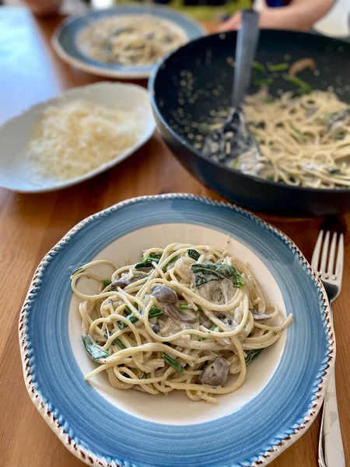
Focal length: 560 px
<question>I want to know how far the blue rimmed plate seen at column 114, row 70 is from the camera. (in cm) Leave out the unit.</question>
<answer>84.5</answer>
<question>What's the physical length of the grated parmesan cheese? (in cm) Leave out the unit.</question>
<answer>15.4</answer>
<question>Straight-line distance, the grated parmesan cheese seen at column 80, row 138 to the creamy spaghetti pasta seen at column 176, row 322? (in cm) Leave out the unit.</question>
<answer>30.4</answer>
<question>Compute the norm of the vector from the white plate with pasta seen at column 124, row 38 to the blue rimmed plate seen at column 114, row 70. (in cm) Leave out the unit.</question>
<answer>10.7</answer>
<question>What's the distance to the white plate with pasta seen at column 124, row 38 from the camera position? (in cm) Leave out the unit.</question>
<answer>92.1</answer>
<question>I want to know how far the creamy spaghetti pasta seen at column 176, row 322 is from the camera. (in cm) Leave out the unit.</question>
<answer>53.5</answer>
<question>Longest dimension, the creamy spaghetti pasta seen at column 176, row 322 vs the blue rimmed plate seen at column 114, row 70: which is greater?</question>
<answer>blue rimmed plate</answer>
